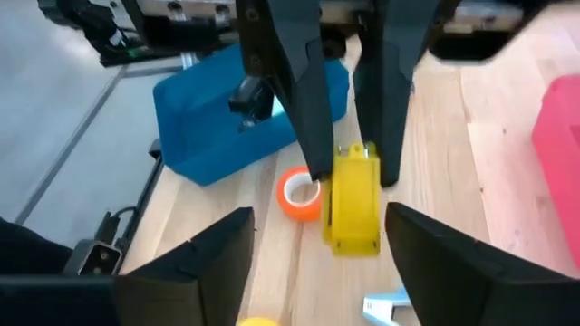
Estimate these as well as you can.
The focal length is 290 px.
Query: Robot, how far forward along the gripper's axis is the pink bin at <556, 129> from your fingertips?
Result: ~0.167 metres
Query: Compared with the jaws, is the pink bin at <556, 129> on the left or the right?
Result: right
